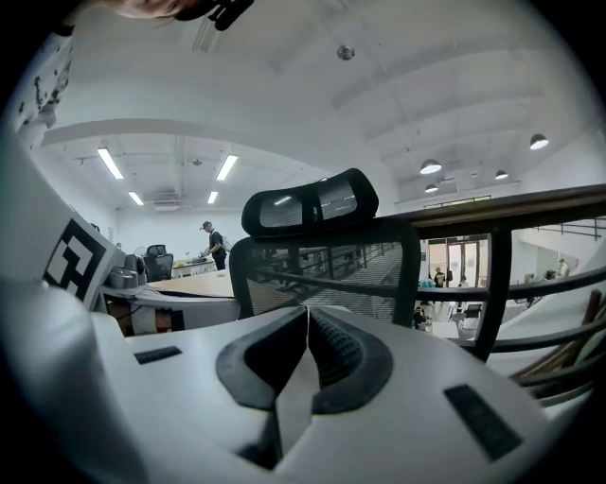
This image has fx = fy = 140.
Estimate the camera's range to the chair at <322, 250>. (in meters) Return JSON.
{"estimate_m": 0.37}
